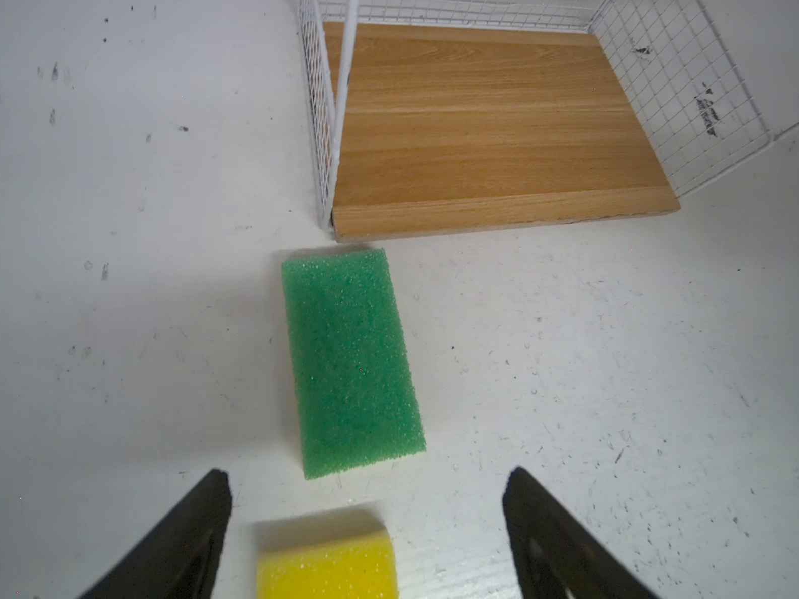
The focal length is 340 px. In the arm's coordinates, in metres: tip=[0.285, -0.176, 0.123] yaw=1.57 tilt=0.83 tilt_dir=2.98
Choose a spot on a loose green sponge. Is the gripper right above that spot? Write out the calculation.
Loose green sponge: at (352, 361)
Spot straight below the gripper: (332, 457)
Gap right in the image ≈ 0.010 m
Gap up in the image ≈ 0.047 m
Image right, in the arm's axes = (cos(yaw), sin(yaw)) = (cos(1.57), sin(1.57)) = (0.001, 1.000)
Image up, in the arm's axes = (-sin(yaw), cos(yaw)) = (-1.000, 0.001)
Move = gap right × image right + gap up × image up = 0.010 × (0.001, 1.000) + 0.047 × (-1.000, 0.001) = (-0.047, 0.010) m
Goal = tip + move = (0.285, -0.176) + (-0.047, 0.010) = (0.238, -0.166) m
Distance to move = √((-0.047)² + 0.010²) = 0.048 m
Lined up (within 0.02 m)? 0.048 ≥ 0.02, so no
